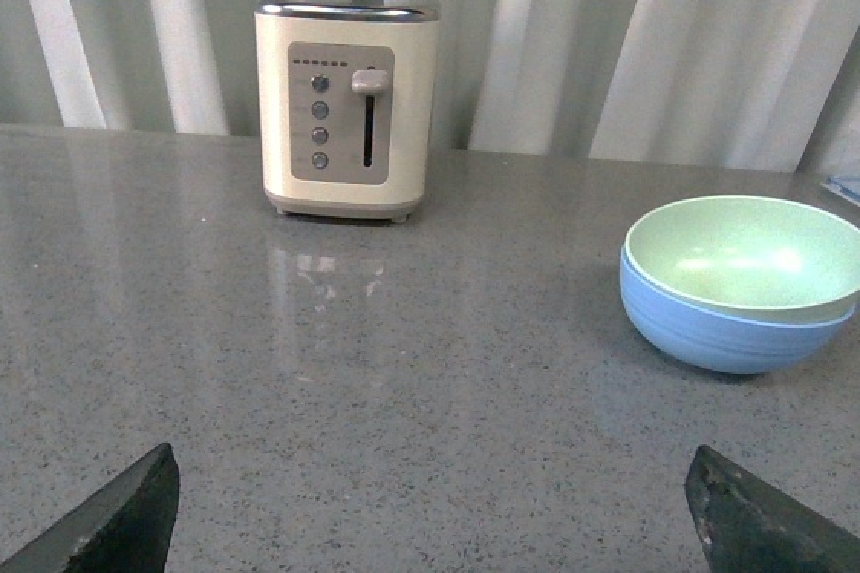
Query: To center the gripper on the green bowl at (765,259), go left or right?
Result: Right.
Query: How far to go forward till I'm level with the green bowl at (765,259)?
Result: 31.5 cm.
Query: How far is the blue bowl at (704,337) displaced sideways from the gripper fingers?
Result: Right 18.8 cm.
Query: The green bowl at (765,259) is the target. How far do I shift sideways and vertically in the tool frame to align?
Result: Right 26.7 cm; down 9.4 cm.
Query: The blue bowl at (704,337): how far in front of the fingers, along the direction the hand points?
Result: 23.1 cm.
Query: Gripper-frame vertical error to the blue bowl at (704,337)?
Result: Down 10.8 cm.
